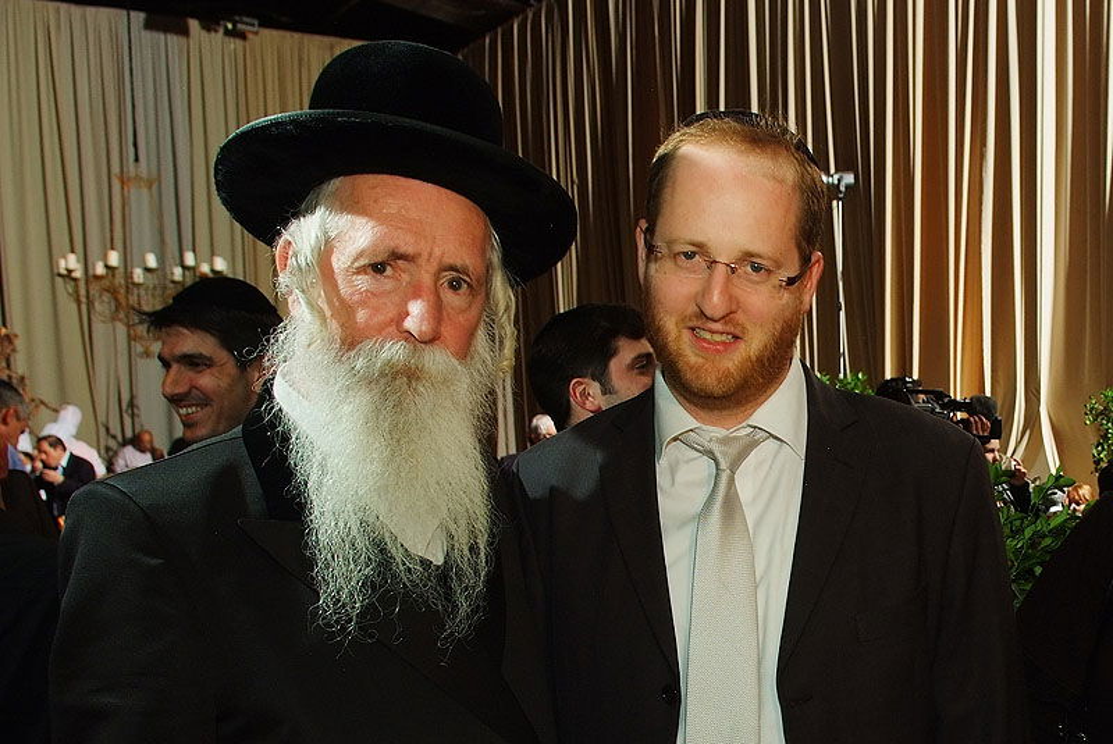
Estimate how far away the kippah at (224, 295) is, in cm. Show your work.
Edges: (171, 301), (277, 309)
Actual size ≈ 16.5 cm
Apparent size = √((277 - 171)² + (309 - 301)²) = 106 px
Focal length ≈ 800 px
Distance from the camera = focal length × actual size / apparent size = 800 × 16.5 / 106 = 124.5 cm
